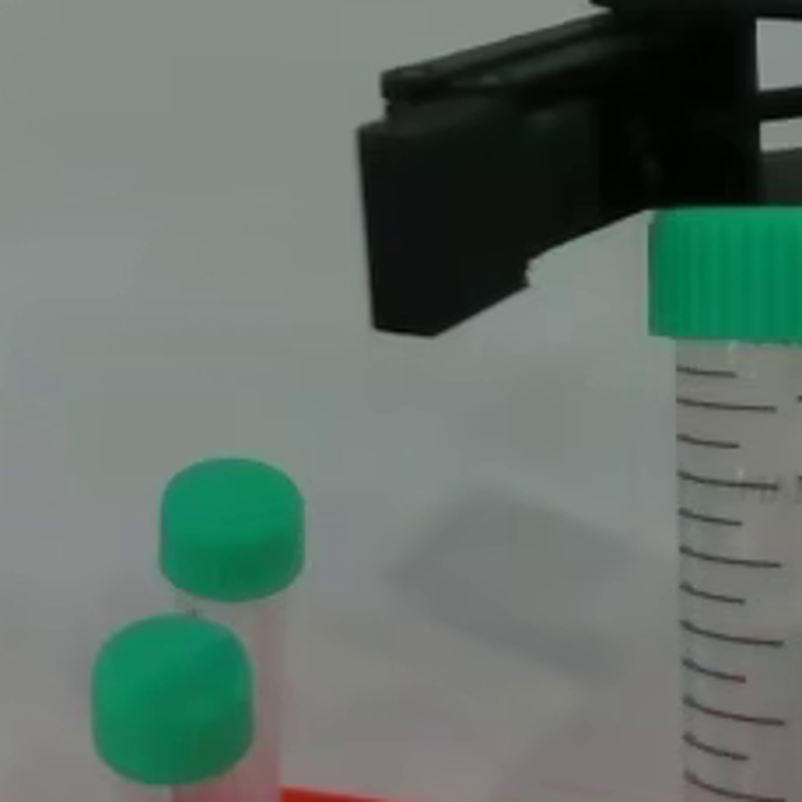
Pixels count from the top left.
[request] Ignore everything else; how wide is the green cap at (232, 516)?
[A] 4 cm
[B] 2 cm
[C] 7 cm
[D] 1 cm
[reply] [B]
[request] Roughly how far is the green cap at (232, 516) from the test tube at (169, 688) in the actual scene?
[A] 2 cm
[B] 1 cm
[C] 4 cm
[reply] [C]
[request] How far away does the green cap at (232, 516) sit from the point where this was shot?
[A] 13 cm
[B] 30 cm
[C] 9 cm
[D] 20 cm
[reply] [B]
